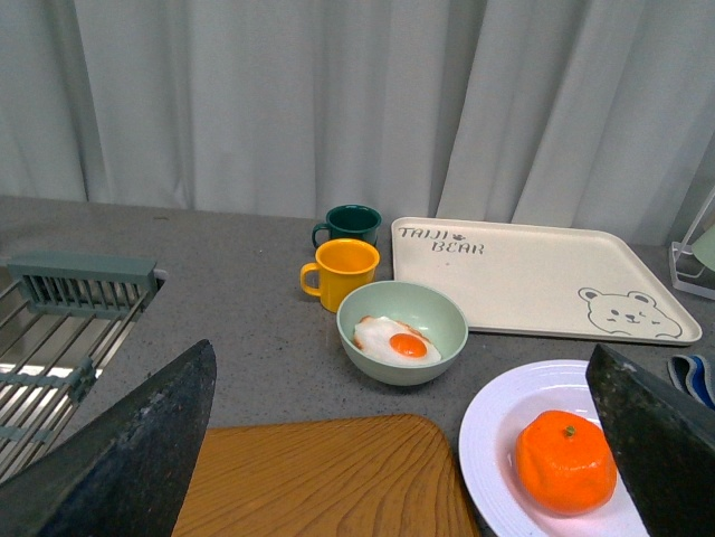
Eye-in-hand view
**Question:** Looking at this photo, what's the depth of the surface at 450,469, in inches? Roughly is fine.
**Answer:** 15 in, roughly.

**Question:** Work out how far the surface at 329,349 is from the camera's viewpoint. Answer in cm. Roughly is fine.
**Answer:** Close to 50 cm.

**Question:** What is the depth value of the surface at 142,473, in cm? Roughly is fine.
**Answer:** Approximately 7 cm.

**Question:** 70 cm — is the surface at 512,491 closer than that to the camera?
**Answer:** yes

